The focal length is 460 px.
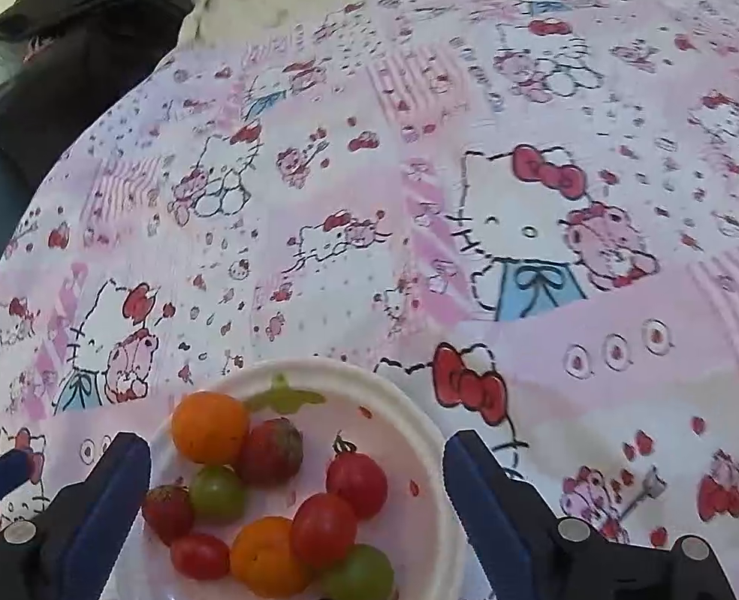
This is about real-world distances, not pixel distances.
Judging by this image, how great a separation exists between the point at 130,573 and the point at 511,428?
0.22m

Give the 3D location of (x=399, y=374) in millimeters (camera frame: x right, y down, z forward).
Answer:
(16, 38, 240)

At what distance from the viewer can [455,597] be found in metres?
0.16

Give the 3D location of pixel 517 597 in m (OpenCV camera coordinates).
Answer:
(0.029, 0.053, 0.069)

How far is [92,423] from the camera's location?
279 mm

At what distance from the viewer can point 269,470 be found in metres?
0.23

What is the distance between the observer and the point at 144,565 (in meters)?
0.21

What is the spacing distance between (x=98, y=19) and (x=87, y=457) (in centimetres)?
99.2

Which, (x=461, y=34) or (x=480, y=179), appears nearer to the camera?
(x=480, y=179)

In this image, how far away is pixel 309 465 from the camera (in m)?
0.24

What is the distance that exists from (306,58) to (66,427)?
49.2 centimetres

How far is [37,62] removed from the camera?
0.57 meters

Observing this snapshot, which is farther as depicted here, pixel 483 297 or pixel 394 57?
pixel 394 57

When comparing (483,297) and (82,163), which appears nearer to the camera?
(483,297)

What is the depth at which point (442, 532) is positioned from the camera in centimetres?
18.5

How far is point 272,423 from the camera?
23.6cm

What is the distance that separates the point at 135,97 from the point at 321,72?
27.3 centimetres
